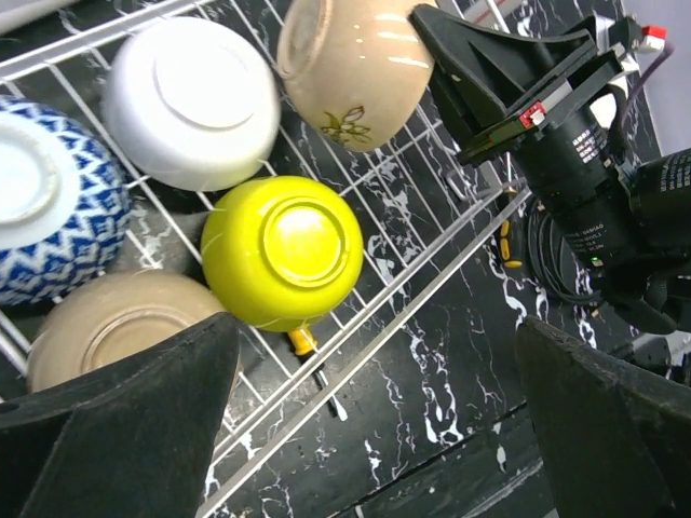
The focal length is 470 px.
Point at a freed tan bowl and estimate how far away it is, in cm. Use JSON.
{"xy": [354, 59], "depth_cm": 25.8}
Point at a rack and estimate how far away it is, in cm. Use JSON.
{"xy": [17, 328], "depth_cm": 29.1}
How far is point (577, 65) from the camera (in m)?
0.28
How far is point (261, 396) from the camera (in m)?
0.36
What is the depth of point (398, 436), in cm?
42.2
